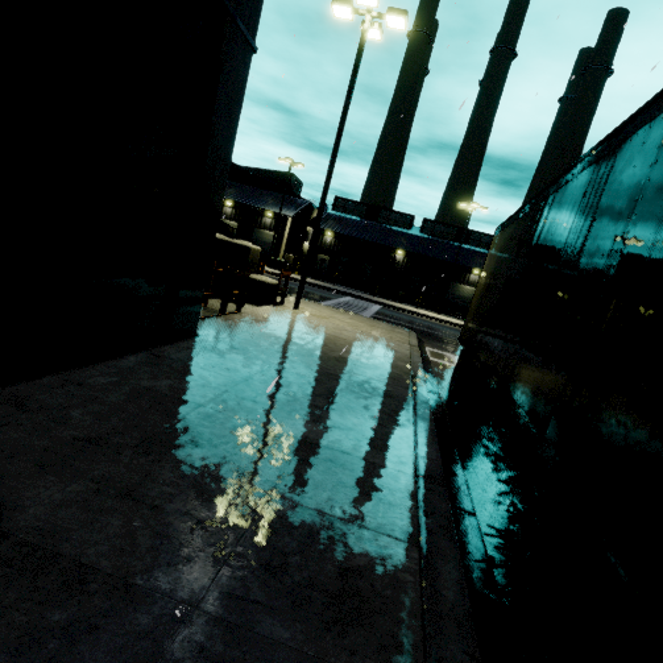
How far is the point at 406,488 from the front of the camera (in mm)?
4129

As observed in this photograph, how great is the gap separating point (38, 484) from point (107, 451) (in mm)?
618

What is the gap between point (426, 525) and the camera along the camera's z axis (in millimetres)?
3515

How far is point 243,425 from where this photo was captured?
4571mm

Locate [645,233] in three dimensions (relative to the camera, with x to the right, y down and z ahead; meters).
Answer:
(2.03, -0.62, 2.78)

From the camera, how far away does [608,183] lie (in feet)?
12.3

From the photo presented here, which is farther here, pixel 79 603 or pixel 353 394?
pixel 353 394

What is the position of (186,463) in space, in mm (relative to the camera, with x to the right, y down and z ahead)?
(-1235, 1132, 3523)

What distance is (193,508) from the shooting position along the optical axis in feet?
9.74

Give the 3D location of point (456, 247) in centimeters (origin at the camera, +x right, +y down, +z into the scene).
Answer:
(1506, -998, 5156)

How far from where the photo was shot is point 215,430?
14.0 ft

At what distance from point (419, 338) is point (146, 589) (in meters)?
17.4

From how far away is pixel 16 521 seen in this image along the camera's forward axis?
2.42m

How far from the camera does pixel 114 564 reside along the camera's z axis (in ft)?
7.55

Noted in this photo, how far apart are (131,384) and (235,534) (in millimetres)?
2751

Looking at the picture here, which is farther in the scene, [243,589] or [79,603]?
[243,589]

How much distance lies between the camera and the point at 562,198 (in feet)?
16.8

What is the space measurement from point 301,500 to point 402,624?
1.26m

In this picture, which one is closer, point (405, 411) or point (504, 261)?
point (405, 411)

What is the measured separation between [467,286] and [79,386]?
5245 centimetres

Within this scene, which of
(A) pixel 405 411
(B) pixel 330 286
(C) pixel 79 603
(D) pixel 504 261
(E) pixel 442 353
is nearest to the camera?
(C) pixel 79 603

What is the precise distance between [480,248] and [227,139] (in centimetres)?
5237

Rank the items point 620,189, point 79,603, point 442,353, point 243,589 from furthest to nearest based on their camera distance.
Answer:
point 442,353
point 620,189
point 243,589
point 79,603
